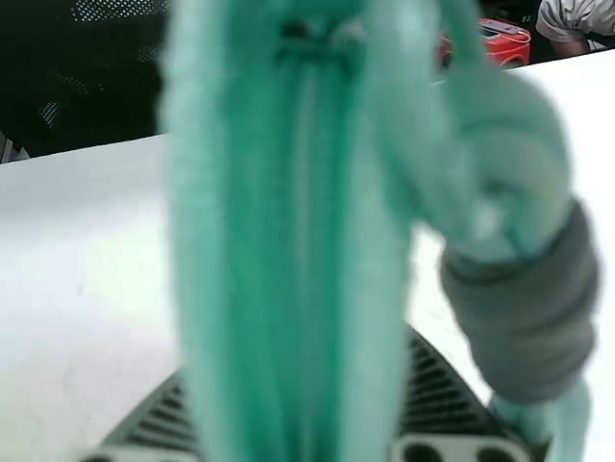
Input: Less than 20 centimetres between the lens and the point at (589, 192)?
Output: No
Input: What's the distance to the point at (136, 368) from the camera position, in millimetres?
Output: 249 millimetres from the camera.
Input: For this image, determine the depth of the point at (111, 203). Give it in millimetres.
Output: 358 millimetres or so.
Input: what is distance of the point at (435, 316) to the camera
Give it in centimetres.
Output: 27.1 centimetres from the camera.
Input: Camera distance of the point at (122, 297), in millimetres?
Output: 287 millimetres.
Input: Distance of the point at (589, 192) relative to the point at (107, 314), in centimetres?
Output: Just about 37.4 centimetres.
